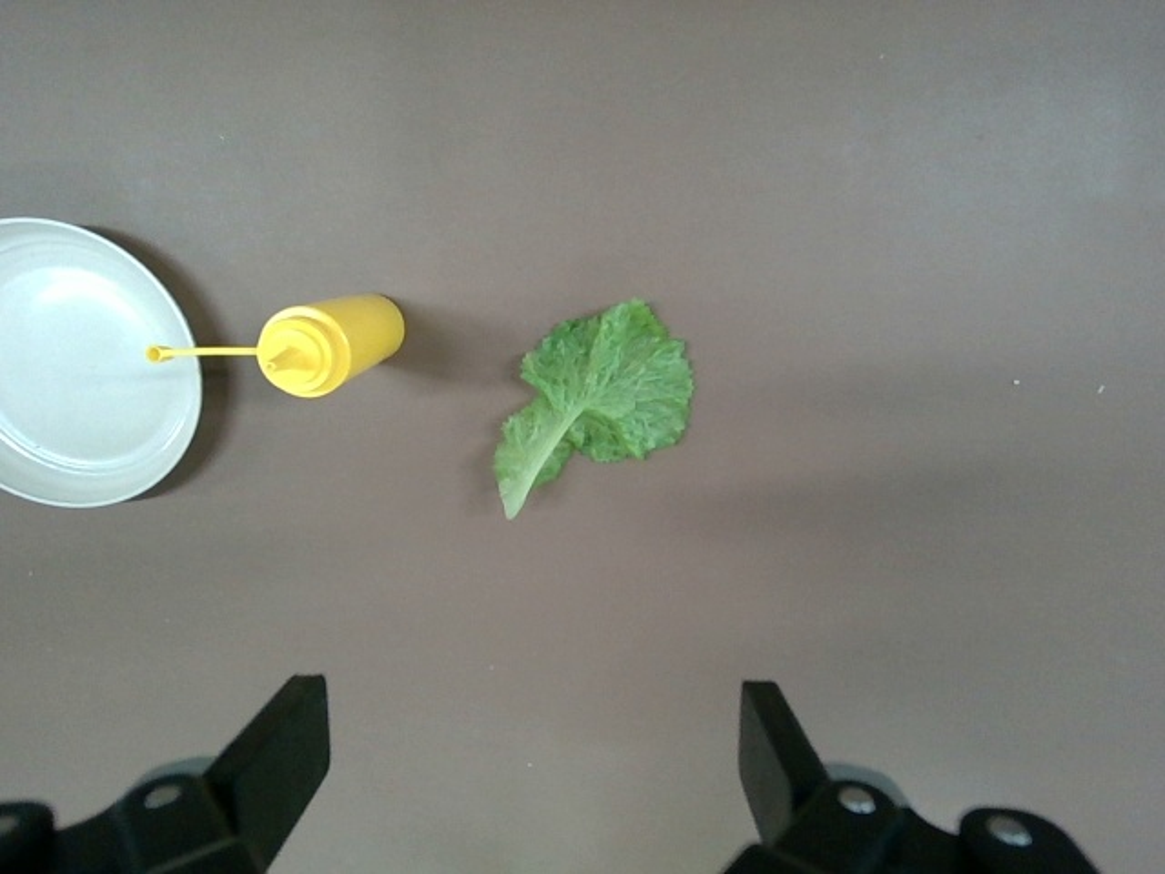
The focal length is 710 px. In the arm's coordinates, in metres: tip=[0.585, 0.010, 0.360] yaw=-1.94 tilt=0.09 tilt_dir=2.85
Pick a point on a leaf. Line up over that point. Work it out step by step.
Leaf: at (608, 374)
Spot straight below the gripper: (562, 424)
Error right in the image: about 0.033 m
Error up in the image: about 0.034 m
Image right, in the arm's axes = (cos(yaw), sin(yaw)) = (cos(-1.94), sin(-1.94)) = (-0.361, -0.933)
Image up, in the arm's axes = (-sin(yaw), cos(yaw)) = (0.933, -0.361)
Move = error right * image right + error up * image up = 0.033 * (-0.361, -0.933) + 0.034 * (0.933, -0.361) = (0.020, -0.043) m
New position = tip + move = (0.585, 0.010) + (0.020, -0.043) = (0.605, -0.033) m
Distance to move = sqrt(0.020^2 + (-0.043)^2) = 0.047 m
Lined up to begin with (within 0.02 m)? 0.047 >= 0.02, so no
